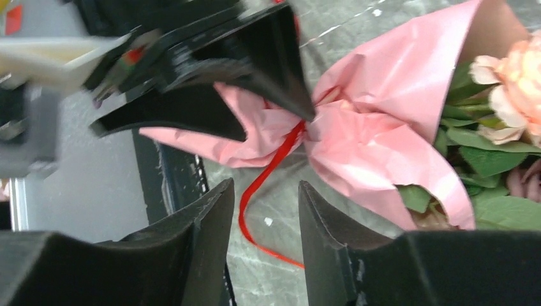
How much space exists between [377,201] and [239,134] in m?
0.126

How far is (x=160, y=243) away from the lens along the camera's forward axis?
0.207 ft

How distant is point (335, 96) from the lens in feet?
0.799

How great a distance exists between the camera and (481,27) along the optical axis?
0.198 m

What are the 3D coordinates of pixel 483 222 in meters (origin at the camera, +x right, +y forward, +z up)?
(0.127, 0.167, -0.043)

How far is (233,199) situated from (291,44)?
10.7 centimetres

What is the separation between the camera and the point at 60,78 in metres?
0.118

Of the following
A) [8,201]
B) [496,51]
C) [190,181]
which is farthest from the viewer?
[8,201]

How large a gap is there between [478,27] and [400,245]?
234mm

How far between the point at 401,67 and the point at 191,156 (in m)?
0.277

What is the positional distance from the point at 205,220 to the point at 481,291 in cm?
7.5

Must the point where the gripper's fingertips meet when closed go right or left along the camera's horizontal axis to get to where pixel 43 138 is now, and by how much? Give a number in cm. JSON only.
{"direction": "left", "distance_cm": 8.9}

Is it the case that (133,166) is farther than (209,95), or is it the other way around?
(133,166)

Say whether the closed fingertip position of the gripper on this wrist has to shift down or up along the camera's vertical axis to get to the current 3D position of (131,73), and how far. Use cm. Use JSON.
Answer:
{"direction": "up", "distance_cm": 5.5}

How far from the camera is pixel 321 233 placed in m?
0.078

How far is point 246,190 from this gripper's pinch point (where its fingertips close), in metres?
0.168

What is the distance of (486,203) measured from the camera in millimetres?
169

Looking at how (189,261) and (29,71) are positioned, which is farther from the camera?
(29,71)

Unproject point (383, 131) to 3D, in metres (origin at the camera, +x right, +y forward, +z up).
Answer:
(0.085, 0.219, 0.016)

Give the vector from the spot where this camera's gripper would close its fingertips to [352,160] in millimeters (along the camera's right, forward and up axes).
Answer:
(66, 68, 11)

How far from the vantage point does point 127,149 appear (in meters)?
0.437

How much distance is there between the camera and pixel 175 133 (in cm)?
31.8

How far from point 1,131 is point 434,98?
0.748ft

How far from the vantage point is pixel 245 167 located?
0.308m

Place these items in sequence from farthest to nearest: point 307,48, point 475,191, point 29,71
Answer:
point 307,48 → point 475,191 → point 29,71

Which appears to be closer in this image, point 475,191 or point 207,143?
point 475,191

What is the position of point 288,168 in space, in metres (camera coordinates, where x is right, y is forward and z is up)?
(0.014, 0.306, -0.019)
